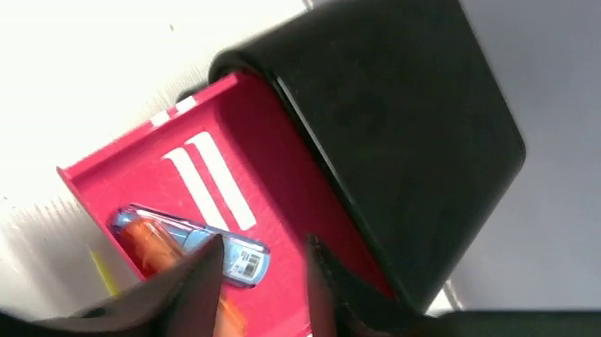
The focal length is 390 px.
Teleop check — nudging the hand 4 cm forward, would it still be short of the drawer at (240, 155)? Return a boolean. true
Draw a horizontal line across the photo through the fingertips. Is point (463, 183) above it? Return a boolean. True.
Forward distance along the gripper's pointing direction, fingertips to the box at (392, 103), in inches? Around 4.2 in to go.
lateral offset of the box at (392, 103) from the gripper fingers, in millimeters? Best guess: 70 mm to the right.
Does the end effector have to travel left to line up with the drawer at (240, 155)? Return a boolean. true
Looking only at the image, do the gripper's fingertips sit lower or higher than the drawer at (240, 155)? The gripper's fingertips are lower in the image.
